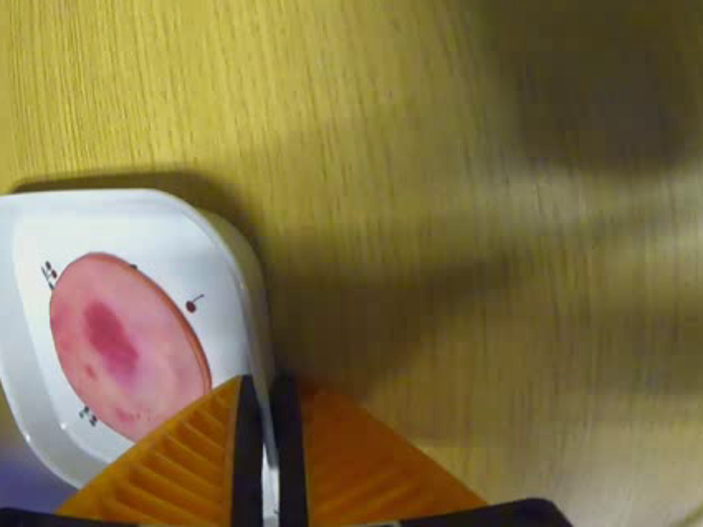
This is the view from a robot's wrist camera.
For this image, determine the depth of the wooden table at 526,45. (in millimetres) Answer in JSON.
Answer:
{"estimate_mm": 108}
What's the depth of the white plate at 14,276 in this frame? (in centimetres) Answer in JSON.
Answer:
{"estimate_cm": 19.7}
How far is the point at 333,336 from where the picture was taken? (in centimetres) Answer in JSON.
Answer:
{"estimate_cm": 15.4}
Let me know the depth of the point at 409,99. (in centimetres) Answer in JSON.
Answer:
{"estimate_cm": 12.2}
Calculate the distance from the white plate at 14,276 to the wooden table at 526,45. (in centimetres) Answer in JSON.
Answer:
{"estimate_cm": 21.6}
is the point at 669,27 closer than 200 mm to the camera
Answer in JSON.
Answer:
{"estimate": true}
